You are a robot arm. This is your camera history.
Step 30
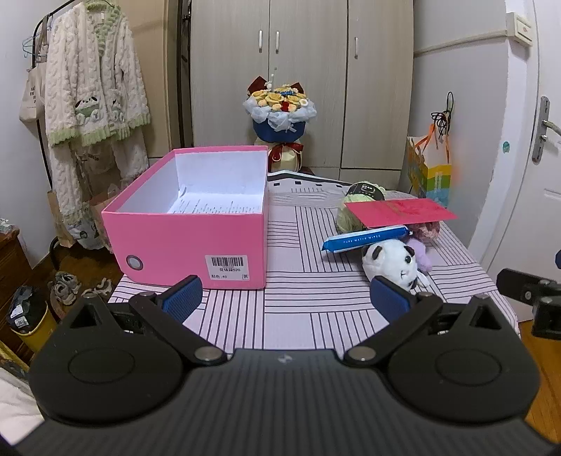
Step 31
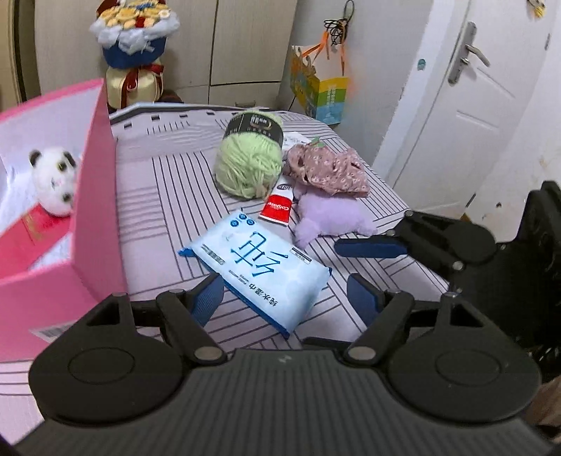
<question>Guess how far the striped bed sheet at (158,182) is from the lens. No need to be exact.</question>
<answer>0.29 metres</answer>
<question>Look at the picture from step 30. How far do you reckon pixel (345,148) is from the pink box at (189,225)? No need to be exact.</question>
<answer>1.07 metres</answer>
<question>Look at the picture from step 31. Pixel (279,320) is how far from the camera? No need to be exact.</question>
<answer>0.20 metres</answer>
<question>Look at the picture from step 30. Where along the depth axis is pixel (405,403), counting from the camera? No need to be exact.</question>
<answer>0.04 metres</answer>
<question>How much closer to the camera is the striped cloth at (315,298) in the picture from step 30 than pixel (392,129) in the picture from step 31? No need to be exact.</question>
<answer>0.36 metres</answer>
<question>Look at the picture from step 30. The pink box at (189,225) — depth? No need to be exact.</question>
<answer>0.27 metres</answer>
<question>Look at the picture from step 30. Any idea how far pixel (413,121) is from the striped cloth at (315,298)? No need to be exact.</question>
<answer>1.18 metres</answer>
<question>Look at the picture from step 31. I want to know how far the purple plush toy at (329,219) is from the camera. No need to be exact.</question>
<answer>0.27 metres</answer>
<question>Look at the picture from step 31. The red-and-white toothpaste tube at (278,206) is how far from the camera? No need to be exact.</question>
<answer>0.30 metres</answer>
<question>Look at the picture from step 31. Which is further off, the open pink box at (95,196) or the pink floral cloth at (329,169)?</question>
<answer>the pink floral cloth</answer>
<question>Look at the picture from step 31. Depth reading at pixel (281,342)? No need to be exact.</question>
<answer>0.20 metres</answer>
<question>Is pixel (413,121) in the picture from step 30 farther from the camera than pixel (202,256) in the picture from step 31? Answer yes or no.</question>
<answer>yes</answer>
